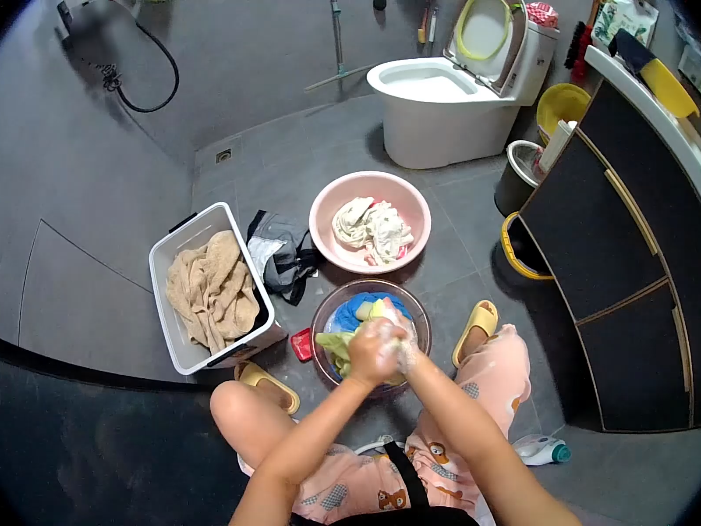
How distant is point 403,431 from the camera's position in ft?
2.408

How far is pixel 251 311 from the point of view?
75.2 centimetres

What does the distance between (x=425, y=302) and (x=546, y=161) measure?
2.012 feet

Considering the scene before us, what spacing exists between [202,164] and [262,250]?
0.817 m

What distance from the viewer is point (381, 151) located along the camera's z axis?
1193 mm

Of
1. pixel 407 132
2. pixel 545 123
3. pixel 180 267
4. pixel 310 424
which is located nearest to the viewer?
pixel 310 424

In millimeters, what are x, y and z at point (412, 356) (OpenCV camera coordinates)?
(104, 155, 423)

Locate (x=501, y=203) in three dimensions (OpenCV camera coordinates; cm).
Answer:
(63.4, -25.2, 98.7)

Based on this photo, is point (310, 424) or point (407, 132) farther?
point (407, 132)

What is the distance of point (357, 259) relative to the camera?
94.3 centimetres

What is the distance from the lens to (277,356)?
83.5 centimetres

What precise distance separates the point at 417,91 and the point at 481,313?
808 millimetres

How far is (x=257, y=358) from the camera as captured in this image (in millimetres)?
840

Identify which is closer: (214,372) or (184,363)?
(214,372)

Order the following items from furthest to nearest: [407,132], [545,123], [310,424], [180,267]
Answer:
[407,132], [545,123], [180,267], [310,424]

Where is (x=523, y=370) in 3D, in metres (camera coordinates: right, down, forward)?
(0.284, 0.174, 0.350)

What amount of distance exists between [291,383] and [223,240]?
49.6 cm

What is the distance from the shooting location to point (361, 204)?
3.179 feet

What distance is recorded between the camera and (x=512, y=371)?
1.149 feet

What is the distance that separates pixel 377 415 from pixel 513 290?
66.7cm

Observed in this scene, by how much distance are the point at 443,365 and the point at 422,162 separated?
93.4 cm

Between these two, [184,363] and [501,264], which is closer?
[501,264]

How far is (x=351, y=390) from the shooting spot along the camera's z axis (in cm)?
37.7
